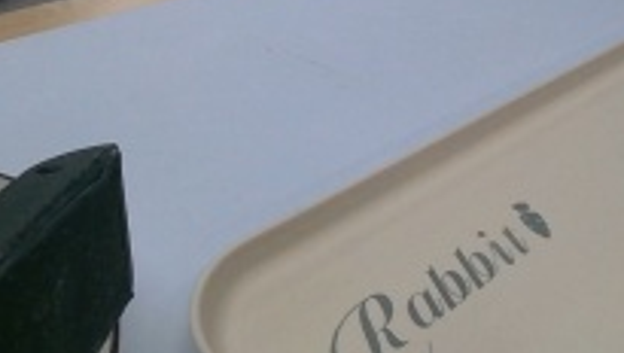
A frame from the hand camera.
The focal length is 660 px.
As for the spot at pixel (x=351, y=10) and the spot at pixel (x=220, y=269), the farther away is the spot at pixel (x=351, y=10).
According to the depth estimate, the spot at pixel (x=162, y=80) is 32.6 centimeters from the camera.
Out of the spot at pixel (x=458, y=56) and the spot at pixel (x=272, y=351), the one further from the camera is the spot at pixel (x=458, y=56).
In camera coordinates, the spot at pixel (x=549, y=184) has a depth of 25.3 centimeters.
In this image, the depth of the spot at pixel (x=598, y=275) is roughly 21.3 centimeters.
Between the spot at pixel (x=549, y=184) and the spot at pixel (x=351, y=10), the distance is 19.0 centimeters.
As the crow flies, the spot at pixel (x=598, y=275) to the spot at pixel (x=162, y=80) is 21.6 centimeters.
